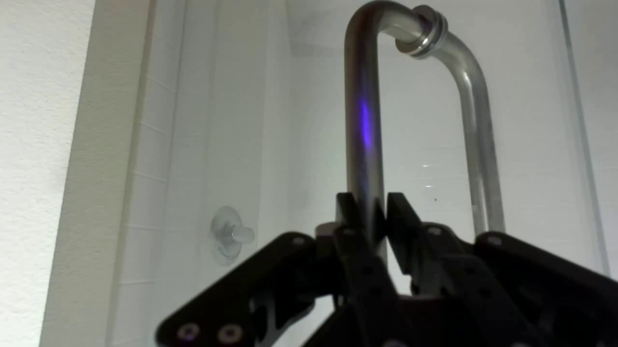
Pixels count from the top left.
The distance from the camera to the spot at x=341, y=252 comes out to eleven centimetres.
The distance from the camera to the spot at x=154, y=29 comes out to seventy-five centimetres.
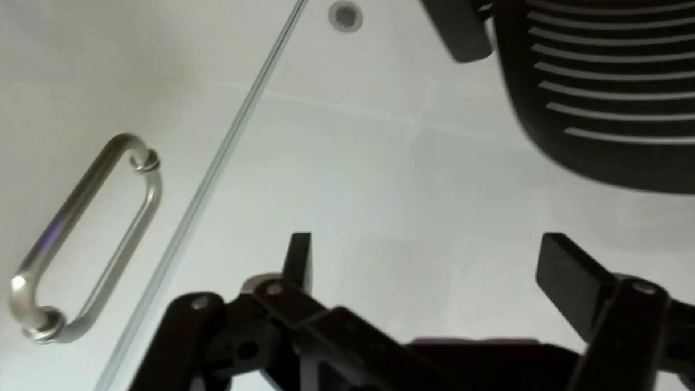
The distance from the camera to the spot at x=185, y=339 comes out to nine centimetres.
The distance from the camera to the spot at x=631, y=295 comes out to eleven centimetres.
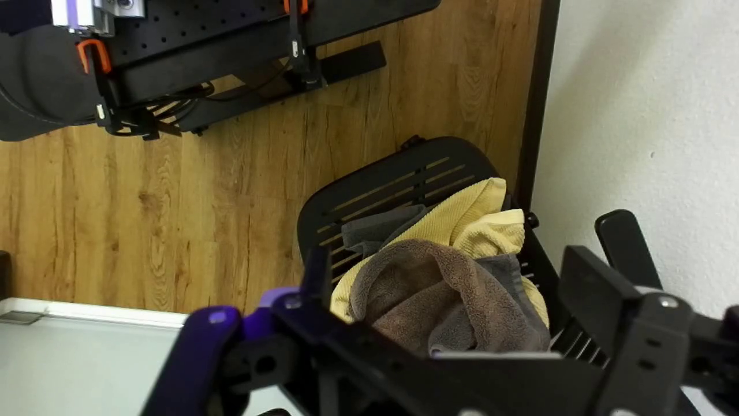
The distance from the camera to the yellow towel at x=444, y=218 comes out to seventy-five centimetres.
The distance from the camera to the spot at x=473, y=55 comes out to one hundred eighteen centimetres.
